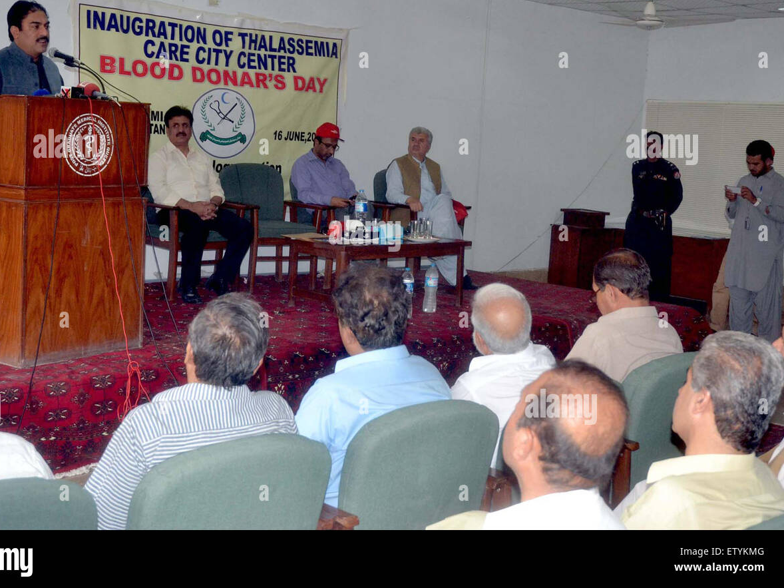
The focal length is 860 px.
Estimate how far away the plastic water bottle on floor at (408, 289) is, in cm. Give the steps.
Edges: (404, 269), (412, 316)
True size across the line of sight ≈ 28.0 cm
Size in the image = √((412 - 404)² + (316 - 269)²) = 48 px
Distance = focal length · true size / size in the image = 860 · 28.0 / 48 = 501.7 cm
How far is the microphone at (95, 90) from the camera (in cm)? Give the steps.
Edges: (78, 86), (113, 99)
True size across the line of sight ≈ 14.6 cm
Size in the image = √((113 - 78)² + (99 - 86)²) = 37 px
Distance = focal length · true size / size in the image = 860 · 14.6 / 37 = 339.4 cm
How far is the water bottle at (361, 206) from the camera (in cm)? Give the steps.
Edges: (362, 190), (362, 223)
True size across the line of sight ≈ 21.9 cm
Size in the image = 223 - 190 = 33 px
Distance = focal length · true size / size in the image = 860 · 21.9 / 33 = 570.7 cm
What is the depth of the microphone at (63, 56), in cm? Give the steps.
Edges: (47, 50), (79, 65)
True size across the line of sight ≈ 13.5 cm
Size in the image = √((79 - 47)² + (65 - 50)²) = 35 px
Distance = focal length · true size / size in the image = 860 · 13.5 / 35 = 331.7 cm
